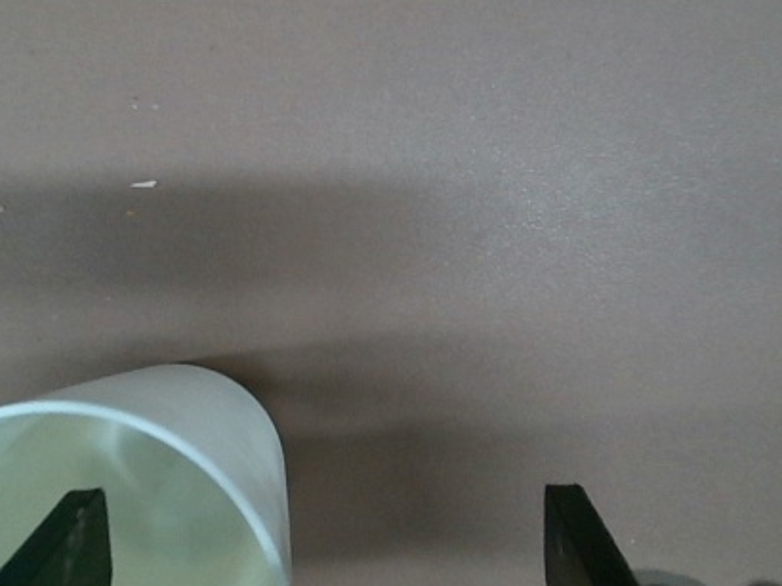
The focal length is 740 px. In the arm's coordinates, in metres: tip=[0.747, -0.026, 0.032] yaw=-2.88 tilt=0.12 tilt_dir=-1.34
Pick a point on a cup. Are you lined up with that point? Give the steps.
Cup: at (184, 569)
Going straight down, the gripper lands at: (332, 454)
Error right in the image ≈ -0.040 m
Error up in the image ≈ -0.031 m
Image right, in the arm's axes = (cos(yaw), sin(yaw)) = (cos(-2.88), sin(-2.88)) = (-0.966, -0.259)
Image up, in the arm's axes = (-sin(yaw), cos(yaw)) = (0.259, -0.966)
Move = error right × image right + error up × image up = -0.040 × (-0.966, -0.259) + (-0.031) × (0.259, -0.966) = (0.031, 0.040) m
New position = tip + move = (0.747, -0.026) + (0.031, 0.040) = (0.778, 0.014) m
Length of the move = √(0.031² + 0.040²) = 0.051 m
Lined up (within 0.02 m)? 0.051 ≥ 0.02, so no
